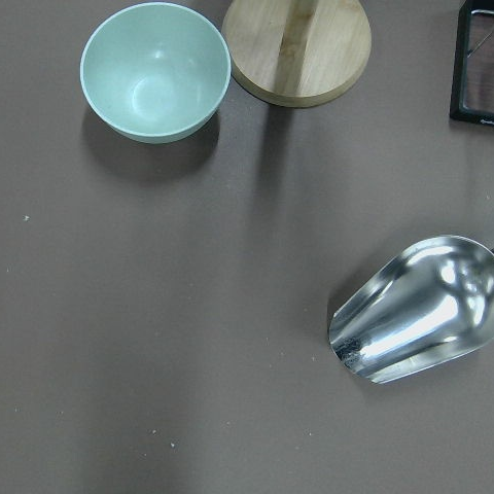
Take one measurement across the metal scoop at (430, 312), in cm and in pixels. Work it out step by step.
Actual size ≈ 9.7 cm
Opposite edges: (407, 248), (448, 361)
Size in pixels = √((448 − 407)² + (361 − 248)²) = 120 px
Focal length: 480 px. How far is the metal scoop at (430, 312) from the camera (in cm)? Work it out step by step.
Distance = focal length × actual size / size in pixels = 480 × 9.7 / 120 = 38.8 cm
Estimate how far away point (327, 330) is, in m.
0.426
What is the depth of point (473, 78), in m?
0.468
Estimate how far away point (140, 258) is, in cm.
44.5
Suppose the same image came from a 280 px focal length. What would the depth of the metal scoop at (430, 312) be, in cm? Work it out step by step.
Distance = focal length × actual size / size in pixels = 280 × 9.7 / 120 = 22.6 cm
